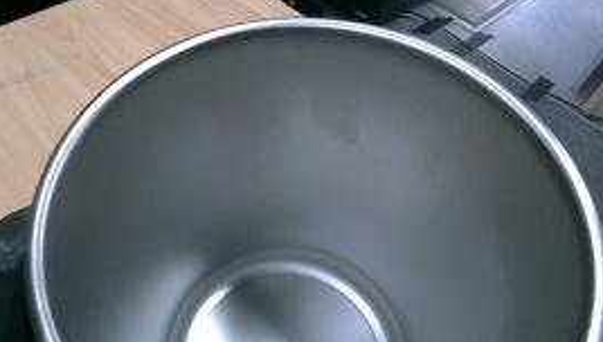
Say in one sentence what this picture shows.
A close-up view looking down into an empty, shiny metal container beside a light wooden surface.
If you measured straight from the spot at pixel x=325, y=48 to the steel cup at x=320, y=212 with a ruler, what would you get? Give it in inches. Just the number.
1.4
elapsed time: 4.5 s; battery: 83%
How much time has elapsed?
4.5 seconds have elapsed.
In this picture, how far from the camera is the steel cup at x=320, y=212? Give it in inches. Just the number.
4.2
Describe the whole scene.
A round, silver-grey metal container with a bright rim fills most of the view, and its inside looks empty apart from a faint smudge on the wall. Behind it are a light wooden surface on the left and a grey area with strips of dark tape on the upper right.
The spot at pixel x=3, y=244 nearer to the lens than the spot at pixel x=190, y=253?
Yes
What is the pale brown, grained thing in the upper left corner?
A wooden surface
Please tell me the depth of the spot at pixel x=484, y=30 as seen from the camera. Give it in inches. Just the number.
66.4
